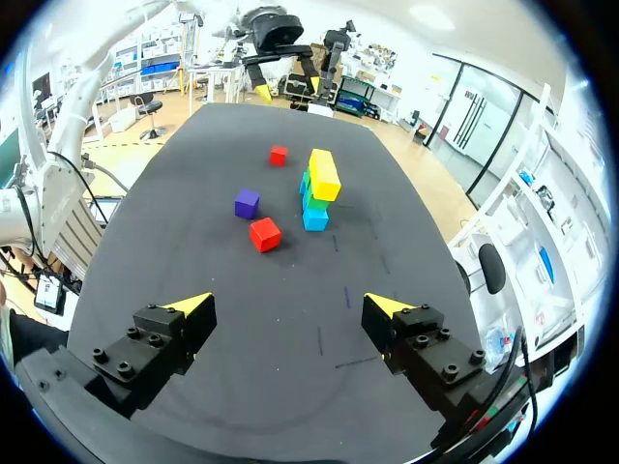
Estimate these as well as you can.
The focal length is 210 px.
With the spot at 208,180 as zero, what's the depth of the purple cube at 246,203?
-62 mm
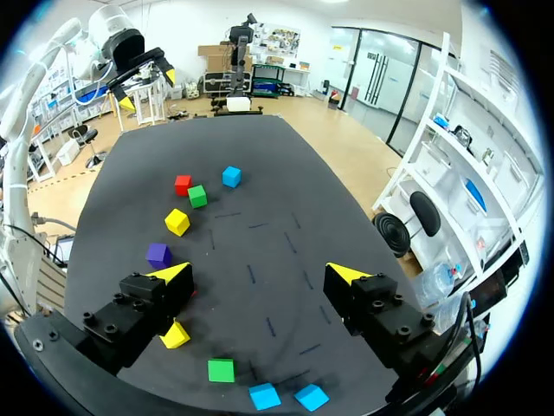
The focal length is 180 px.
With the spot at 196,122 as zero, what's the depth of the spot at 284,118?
2066 mm
